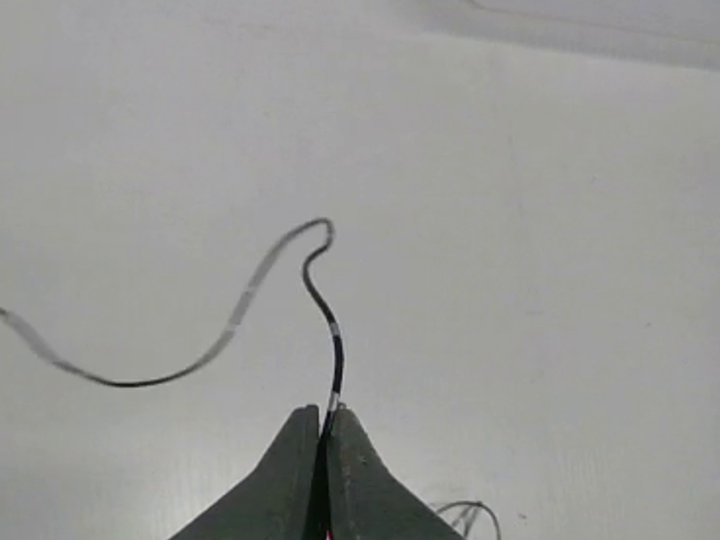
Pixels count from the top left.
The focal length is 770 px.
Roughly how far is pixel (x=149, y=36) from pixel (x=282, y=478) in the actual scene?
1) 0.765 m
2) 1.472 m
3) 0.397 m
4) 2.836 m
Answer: 3) 0.397 m
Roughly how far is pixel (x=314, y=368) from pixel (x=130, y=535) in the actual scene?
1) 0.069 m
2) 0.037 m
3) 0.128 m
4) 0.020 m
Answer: 3) 0.128 m
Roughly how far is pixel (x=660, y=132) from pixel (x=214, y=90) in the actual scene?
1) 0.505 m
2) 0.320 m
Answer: 2) 0.320 m
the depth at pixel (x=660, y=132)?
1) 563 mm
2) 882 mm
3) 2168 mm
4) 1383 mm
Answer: 1) 563 mm
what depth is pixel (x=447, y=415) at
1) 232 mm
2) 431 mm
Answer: 2) 431 mm
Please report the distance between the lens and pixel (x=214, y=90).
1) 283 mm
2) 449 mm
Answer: 2) 449 mm
